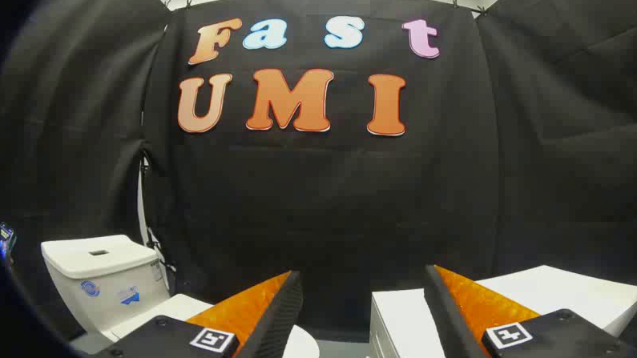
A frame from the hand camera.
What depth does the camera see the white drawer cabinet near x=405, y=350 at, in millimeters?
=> 274 mm
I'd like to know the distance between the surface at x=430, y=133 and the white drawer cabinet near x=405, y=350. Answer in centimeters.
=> 105.3 cm
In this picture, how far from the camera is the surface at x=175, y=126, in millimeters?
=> 1262 mm
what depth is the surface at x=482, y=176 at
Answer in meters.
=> 1.082 m
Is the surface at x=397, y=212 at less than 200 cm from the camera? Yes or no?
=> yes
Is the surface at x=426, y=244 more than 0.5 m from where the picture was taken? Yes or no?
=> yes
